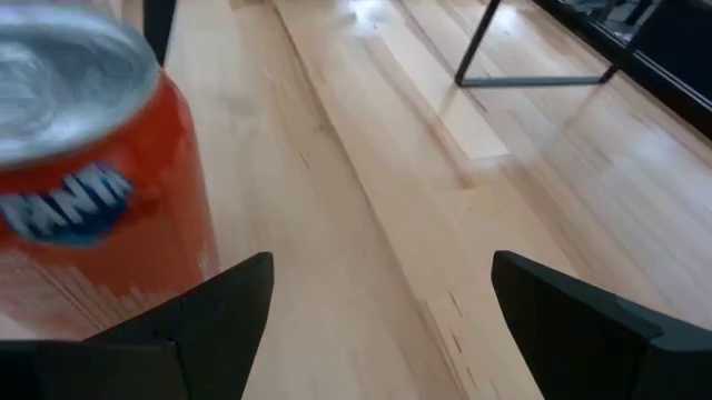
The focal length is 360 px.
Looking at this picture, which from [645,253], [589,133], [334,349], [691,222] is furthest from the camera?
[589,133]

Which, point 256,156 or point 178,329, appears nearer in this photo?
point 178,329

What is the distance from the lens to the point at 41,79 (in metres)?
0.073

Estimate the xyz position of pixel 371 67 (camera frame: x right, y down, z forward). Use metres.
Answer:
(0.015, -0.122, 0.327)

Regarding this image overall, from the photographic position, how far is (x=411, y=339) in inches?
7.05

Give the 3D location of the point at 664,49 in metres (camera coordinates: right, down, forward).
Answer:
(0.356, -0.175, 0.412)

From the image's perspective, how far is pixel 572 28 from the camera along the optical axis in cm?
47.9

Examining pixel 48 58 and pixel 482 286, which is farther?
pixel 482 286

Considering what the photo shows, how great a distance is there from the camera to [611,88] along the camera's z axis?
400 millimetres

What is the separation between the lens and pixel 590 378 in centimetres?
7.0

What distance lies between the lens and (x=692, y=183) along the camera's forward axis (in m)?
0.314

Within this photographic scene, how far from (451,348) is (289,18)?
0.328m

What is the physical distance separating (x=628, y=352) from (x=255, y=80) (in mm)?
282

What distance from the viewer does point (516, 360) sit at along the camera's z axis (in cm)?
18.2

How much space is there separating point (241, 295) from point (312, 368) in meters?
0.096

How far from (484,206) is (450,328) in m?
0.095

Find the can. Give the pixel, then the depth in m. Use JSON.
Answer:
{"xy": [90, 179], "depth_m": 0.074}

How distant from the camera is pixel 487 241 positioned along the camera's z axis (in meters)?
0.228
